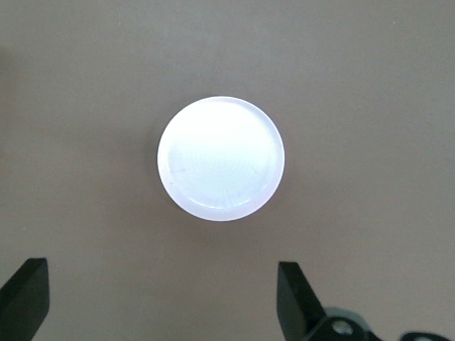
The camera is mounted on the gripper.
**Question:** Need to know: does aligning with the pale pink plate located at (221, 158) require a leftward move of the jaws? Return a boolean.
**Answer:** false

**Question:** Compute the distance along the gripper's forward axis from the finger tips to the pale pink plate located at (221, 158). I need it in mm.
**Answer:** about 413 millimetres

